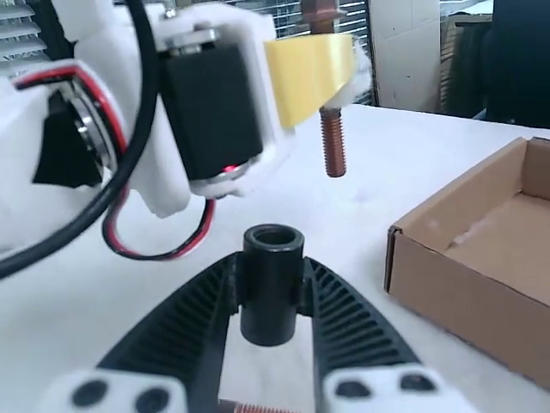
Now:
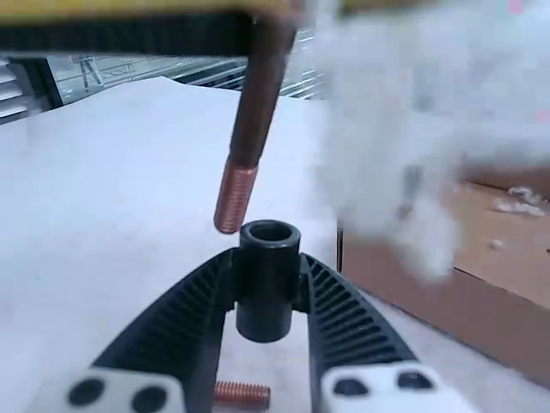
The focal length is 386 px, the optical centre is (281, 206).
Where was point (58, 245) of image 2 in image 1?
[85, 250]
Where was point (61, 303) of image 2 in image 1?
[85, 314]
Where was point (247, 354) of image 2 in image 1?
[282, 386]
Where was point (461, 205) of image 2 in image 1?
[517, 225]
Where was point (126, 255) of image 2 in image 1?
[153, 265]
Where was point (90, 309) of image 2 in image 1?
[115, 322]
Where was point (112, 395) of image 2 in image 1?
on the gripper
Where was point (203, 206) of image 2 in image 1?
[233, 214]
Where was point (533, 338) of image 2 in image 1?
out of view
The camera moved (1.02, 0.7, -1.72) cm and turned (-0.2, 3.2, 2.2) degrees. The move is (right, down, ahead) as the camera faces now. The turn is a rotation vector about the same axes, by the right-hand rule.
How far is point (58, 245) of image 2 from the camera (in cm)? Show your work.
In image 1: (85, 250)
Lens distortion: small
Without the rotation = (85, 250) rotated by (0.2, -3.2, -2.2) degrees = (59, 258)
Disparity in y = 258 - 245 = 13 px
Pixels from centre = 258 - 206 = 52 px
Depth = (focal length · move down - pixels from centre · move ahead) / disparity = (386 · 0.7 - 52 · (-1.72)) / 13 = (270.2 - (-89.44)) / 13 = 359.64 / 13 = 27.7 cm
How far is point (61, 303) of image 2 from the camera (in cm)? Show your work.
In image 1: (85, 314)
Lens distortion: small
Without the rotation = (85, 314) rotated by (0.2, -3.2, -2.2) degrees = (62, 324)
Disparity in y = 324 - 303 = 21 px
Pixels from centre = 324 - 206 = 118 px
Depth = (focal length · move down - pixels from centre · move ahead) / disparity = (386 · 0.7 - 118 · (-1.72)) / 21 = (270.2 - (-202.96)) / 21 = 473.16 / 21 = 22.5 cm
